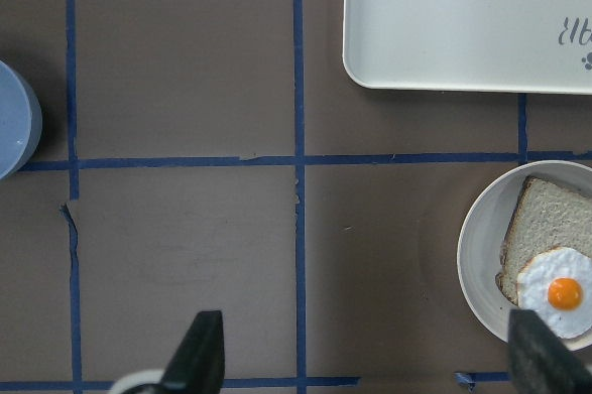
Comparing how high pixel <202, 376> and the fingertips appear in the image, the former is lower.
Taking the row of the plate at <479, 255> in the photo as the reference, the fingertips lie below it.
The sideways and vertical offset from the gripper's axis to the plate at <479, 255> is 0.151 m right and 0.085 m down.
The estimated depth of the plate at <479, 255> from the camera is 0.496 m.
